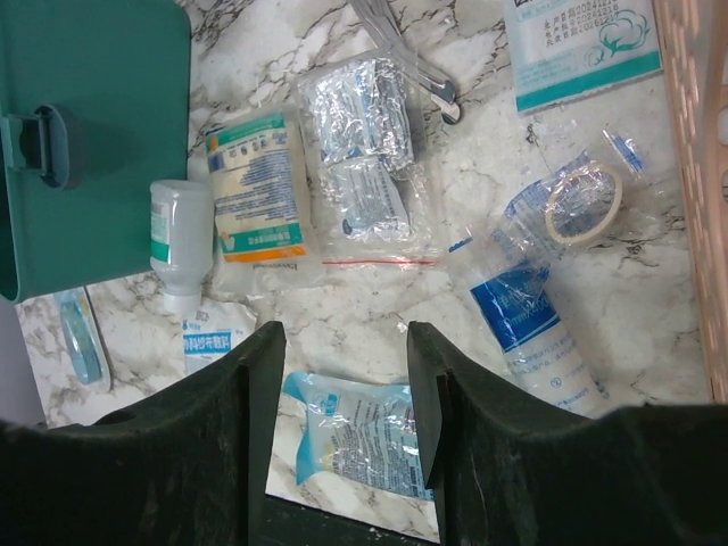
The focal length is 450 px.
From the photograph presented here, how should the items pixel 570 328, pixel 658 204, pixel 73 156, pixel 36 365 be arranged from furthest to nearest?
pixel 36 365 → pixel 73 156 → pixel 570 328 → pixel 658 204

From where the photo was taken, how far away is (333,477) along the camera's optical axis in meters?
0.339

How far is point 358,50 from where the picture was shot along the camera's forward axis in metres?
0.258

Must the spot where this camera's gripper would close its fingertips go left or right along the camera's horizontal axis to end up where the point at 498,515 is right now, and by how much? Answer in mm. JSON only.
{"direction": "right", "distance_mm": 26}

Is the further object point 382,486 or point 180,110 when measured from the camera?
point 180,110

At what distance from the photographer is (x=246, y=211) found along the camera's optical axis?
0.990ft

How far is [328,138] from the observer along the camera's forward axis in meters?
0.258

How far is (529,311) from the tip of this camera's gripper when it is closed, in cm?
10.0

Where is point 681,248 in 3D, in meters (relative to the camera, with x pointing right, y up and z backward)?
(0.137, 0.012, -0.193)

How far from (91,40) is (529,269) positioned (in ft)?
0.953

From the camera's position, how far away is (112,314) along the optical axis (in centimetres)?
47.3

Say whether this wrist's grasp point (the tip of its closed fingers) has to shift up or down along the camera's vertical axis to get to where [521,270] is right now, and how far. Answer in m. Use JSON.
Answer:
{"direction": "up", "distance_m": 0.021}

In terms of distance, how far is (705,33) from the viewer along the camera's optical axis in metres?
0.092

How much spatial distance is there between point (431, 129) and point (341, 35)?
0.269 feet

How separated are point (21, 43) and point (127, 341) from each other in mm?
303

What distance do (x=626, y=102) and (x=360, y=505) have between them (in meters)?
0.305

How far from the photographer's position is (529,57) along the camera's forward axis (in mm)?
208

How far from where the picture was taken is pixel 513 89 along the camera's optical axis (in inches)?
8.54

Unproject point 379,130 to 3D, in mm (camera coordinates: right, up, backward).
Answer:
(7, 79, -243)

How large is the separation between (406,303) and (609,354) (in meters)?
0.112

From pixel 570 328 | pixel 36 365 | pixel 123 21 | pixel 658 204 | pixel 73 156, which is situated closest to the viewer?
pixel 658 204

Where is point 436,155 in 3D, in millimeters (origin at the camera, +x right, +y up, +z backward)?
(38, 65, -244)

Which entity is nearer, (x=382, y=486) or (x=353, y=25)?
(x=353, y=25)

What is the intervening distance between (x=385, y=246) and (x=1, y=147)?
0.764ft

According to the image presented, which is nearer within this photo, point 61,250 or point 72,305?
point 61,250

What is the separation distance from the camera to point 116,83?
11.51 inches

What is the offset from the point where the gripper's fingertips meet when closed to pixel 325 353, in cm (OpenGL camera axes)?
(-2.2, -3.7, -16.8)
